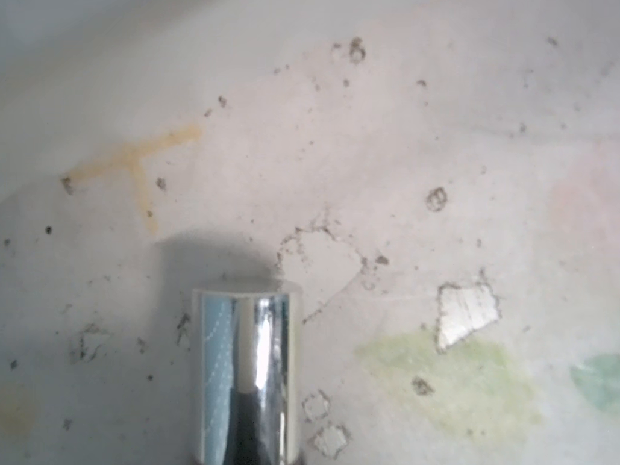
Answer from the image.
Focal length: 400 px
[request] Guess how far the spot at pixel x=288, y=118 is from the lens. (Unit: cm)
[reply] 9.2
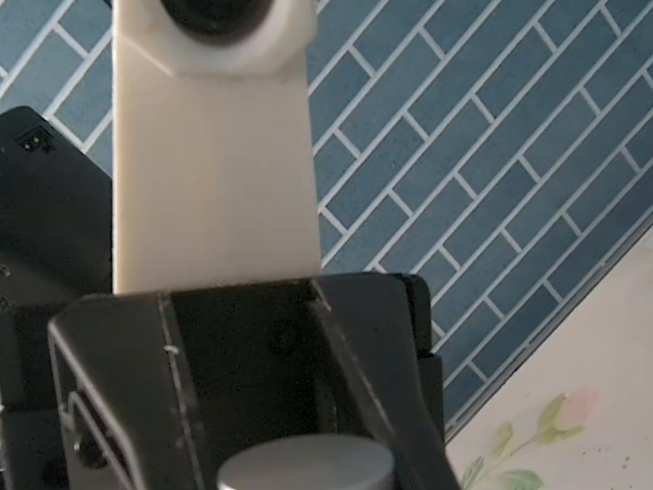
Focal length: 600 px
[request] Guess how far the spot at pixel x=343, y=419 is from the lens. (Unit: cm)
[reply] 11.0
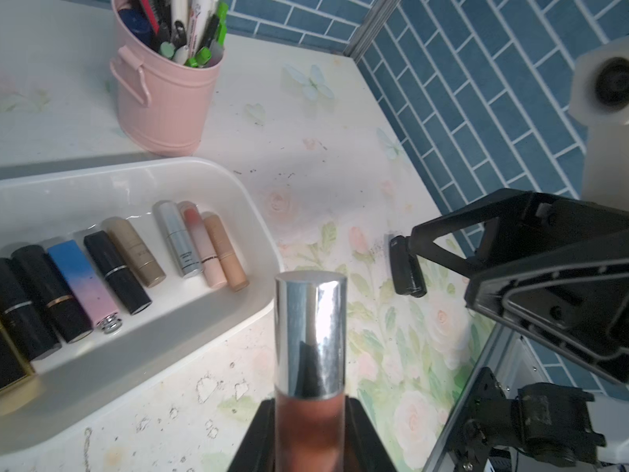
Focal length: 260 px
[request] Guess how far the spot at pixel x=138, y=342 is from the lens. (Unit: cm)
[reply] 23.4
